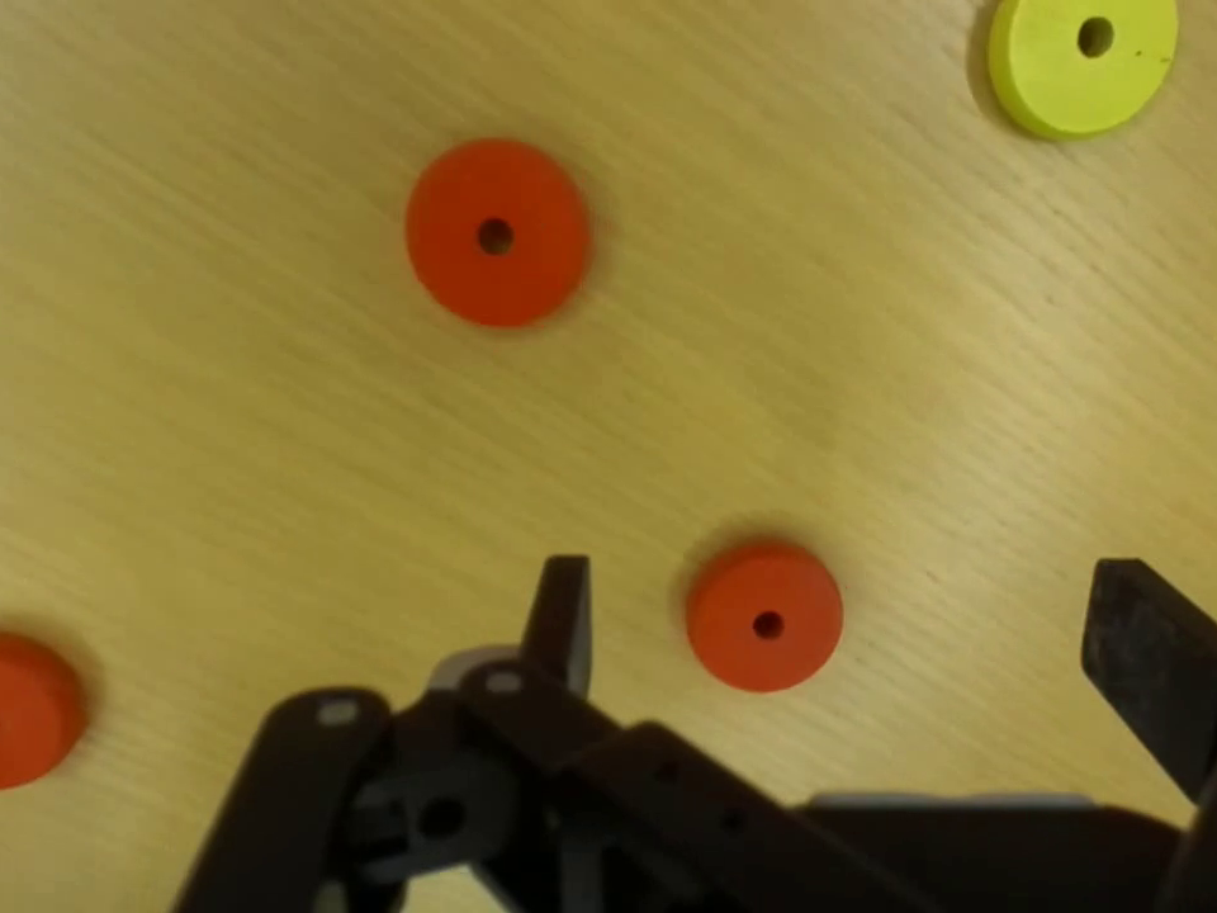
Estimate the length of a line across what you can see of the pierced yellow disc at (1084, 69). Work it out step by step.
True size: about 3.6 cm
Edges: (989, 69), (1168, 69)
Size in the image = 1168 - 989 = 179 px
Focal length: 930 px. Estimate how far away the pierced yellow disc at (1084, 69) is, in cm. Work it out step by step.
Depth = focal length * true size / size in the image = 930 * 3.6 / 179 = 18.7 cm
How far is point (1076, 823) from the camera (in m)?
0.09
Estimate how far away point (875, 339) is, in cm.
21.1
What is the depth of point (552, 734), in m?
0.10
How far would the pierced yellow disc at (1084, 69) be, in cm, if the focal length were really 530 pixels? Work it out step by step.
Depth = focal length * true size / size in the image = 530 * 3.6 / 179 = 10.7 cm
